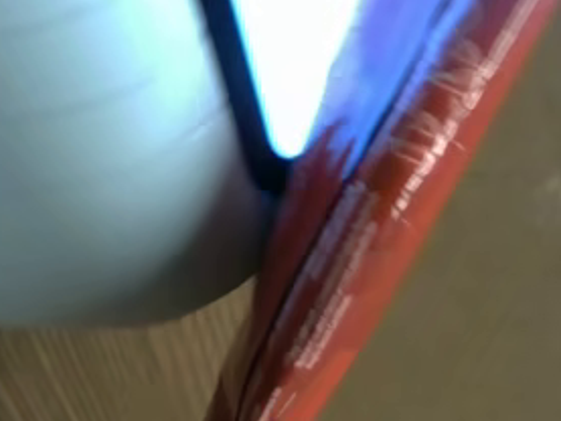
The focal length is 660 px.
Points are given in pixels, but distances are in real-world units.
1. Estimate the distance that separates the spot at (x=156, y=351) and the spot at (x=169, y=357).
about 0.8 centimetres
2. Please determine how far apart the spot at (x=100, y=118) and the spot at (x=314, y=306) are.
about 3.7 centimetres
3. Say whether the spot at (x=156, y=351) is located less than 30 centimetres from the camera that shot this. Answer yes or no.
yes
4. Guess how far the spot at (x=551, y=67) is from the lens.
about 19.2 centimetres
5. Okay, how far behind the spot at (x=100, y=118) does the spot at (x=450, y=243) sit?
about 17.0 centimetres
6. Which sits in front relative to the camera, the spot at (x=169, y=357) or the spot at (x=314, y=306)?
the spot at (x=314, y=306)
7. Say the depth of the spot at (x=15, y=169).
about 6.9 centimetres
